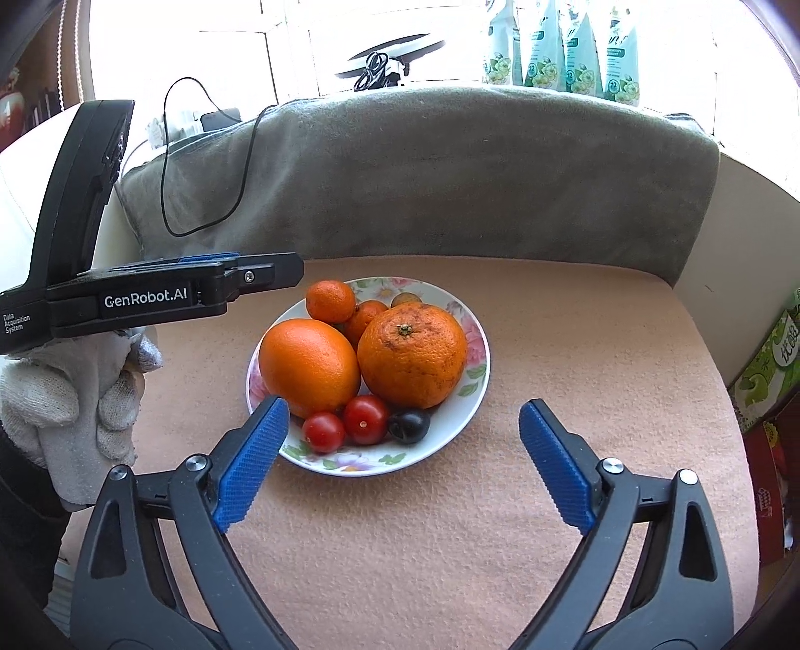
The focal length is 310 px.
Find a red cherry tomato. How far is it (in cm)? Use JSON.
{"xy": [365, 416], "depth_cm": 17.5}
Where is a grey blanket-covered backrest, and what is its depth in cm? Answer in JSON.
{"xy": [481, 172], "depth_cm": 25.2}
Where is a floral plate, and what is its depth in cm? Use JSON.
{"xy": [454, 414], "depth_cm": 18.1}
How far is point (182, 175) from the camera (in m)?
0.283
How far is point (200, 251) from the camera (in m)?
0.378
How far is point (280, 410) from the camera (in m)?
0.108
